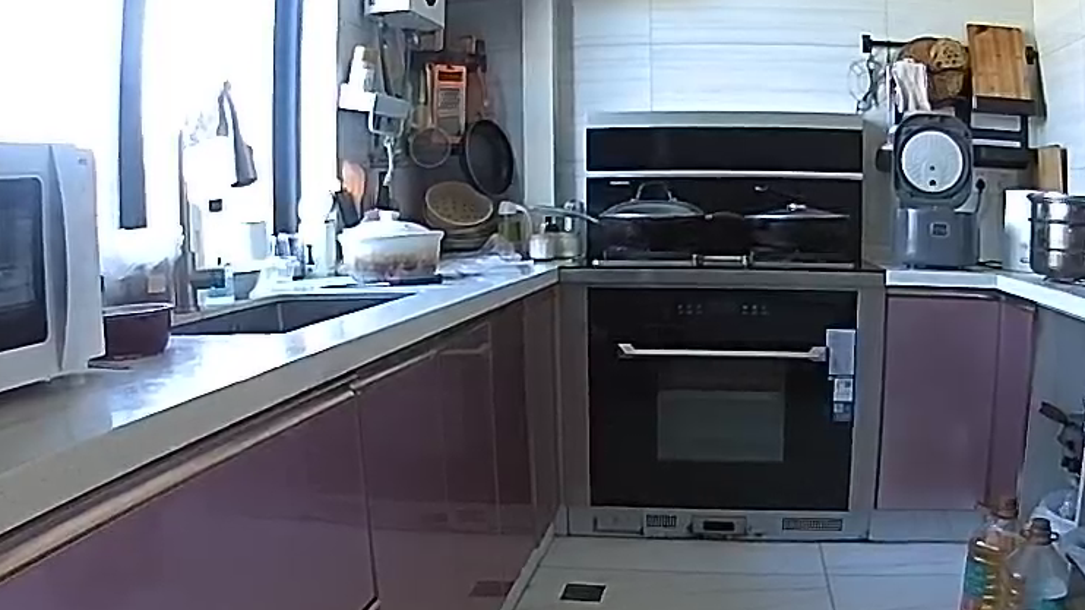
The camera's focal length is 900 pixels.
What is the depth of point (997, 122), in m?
2.771
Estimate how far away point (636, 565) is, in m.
2.456
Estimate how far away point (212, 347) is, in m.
1.090
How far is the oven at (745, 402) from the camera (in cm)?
258.1
